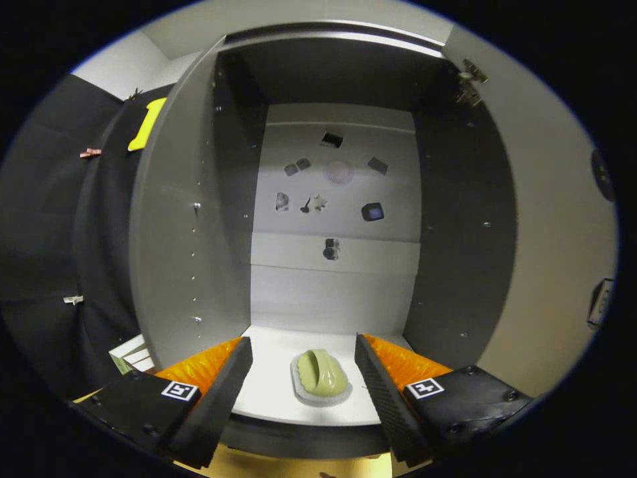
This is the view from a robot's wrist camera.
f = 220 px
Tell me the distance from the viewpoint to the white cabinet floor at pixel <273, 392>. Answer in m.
About 0.224 m.
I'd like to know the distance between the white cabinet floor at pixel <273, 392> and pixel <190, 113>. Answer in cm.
About 42.2 cm.
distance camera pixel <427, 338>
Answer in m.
About 0.321 m.
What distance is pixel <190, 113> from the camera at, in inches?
About 7.0 in.
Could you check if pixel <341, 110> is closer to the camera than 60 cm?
Yes.
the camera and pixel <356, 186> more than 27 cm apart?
Yes.
